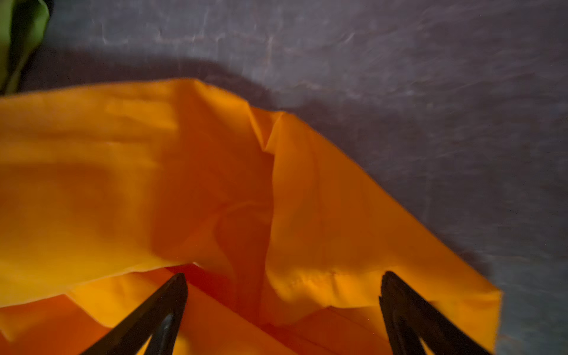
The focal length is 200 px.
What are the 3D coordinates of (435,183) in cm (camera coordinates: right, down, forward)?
(11.4, 0.7, 14.7)

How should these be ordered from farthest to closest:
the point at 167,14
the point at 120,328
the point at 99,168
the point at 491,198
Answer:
the point at 167,14
the point at 491,198
the point at 99,168
the point at 120,328

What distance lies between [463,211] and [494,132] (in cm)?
5.9

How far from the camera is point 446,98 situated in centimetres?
15.2

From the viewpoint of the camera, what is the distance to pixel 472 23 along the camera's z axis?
0.508 feet

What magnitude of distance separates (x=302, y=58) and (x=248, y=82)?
0.160 ft

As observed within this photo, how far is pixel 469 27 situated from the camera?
15.5cm

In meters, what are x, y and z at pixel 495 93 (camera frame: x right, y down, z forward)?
(0.160, -0.055, 0.148)

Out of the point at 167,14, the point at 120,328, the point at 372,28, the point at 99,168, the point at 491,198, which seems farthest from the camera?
the point at 167,14

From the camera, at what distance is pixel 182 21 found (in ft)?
0.607

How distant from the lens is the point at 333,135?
0.158 meters

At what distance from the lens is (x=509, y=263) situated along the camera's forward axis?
0.136 metres

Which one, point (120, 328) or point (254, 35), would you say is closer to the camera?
point (120, 328)

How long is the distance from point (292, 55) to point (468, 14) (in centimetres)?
14.0

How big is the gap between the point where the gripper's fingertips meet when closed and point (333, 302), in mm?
55

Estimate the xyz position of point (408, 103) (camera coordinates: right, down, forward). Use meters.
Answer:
(0.099, -0.050, 0.155)

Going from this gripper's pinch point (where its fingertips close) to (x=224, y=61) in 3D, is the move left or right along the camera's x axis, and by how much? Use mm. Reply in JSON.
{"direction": "left", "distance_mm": 48}

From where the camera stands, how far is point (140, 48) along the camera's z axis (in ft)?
0.615

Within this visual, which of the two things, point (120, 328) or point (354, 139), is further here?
point (354, 139)

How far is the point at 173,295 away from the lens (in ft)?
0.279

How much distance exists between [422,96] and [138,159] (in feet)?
0.658

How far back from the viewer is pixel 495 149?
0.144m

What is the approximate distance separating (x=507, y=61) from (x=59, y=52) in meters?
0.395

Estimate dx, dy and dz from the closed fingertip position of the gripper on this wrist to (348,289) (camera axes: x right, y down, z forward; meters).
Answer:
(0.043, 0.017, 0.030)

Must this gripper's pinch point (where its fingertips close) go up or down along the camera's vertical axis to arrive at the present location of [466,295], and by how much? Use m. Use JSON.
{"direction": "down", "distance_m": 0.022}

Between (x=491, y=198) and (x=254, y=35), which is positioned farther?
(x=254, y=35)

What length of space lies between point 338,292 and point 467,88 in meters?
0.169
